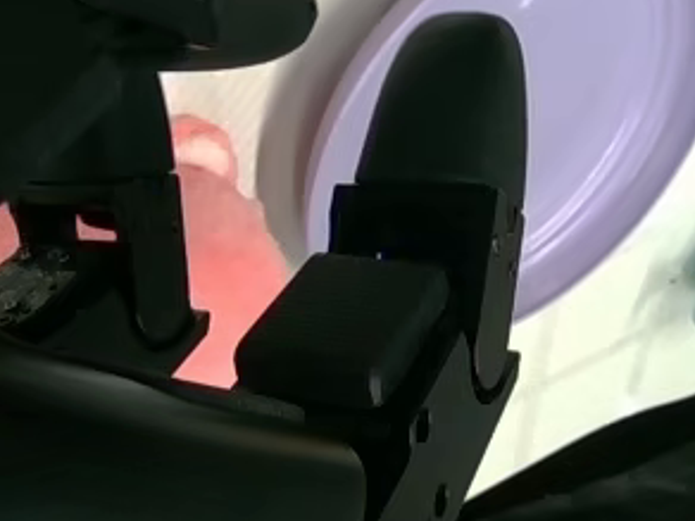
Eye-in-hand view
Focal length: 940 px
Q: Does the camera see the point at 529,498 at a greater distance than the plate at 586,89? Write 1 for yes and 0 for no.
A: 1
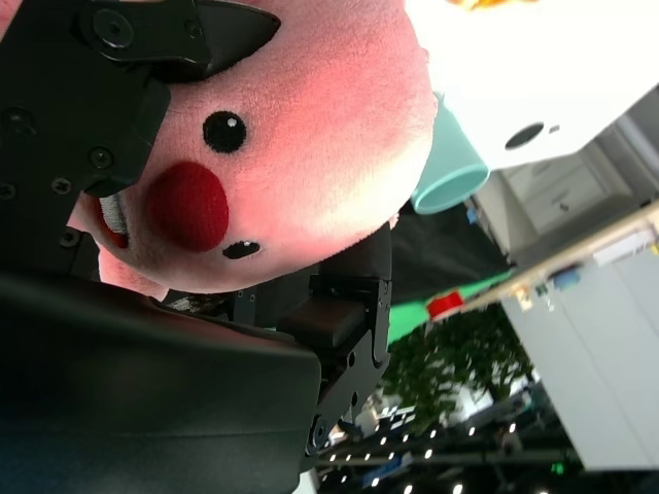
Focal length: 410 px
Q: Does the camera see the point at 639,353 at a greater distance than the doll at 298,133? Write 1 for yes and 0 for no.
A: 1
